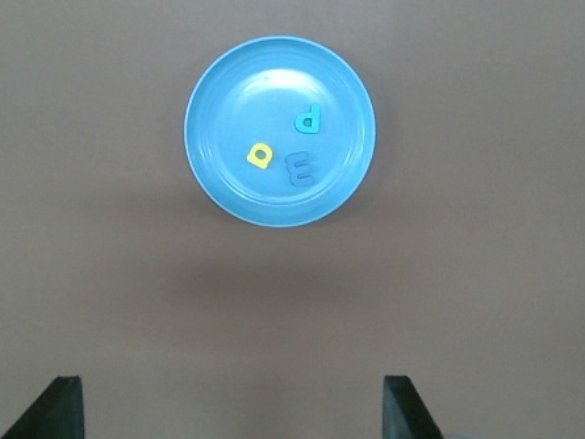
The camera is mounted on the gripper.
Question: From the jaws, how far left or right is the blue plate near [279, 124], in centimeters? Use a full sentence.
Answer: The side offset from the fingertips to the blue plate near [279, 124] works out to 2.3 centimetres right.

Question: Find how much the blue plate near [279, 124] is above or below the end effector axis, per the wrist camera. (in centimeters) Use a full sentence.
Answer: To bring the jaws onto the blue plate near [279, 124] vertically in the wrist view, the gripper should travel 10.4 centimetres up.

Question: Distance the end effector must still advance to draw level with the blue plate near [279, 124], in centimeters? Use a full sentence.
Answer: Ignoring sideways offset, the blue plate near [279, 124] is ahead of the fingertips along the approach axis by 39.0 centimetres.

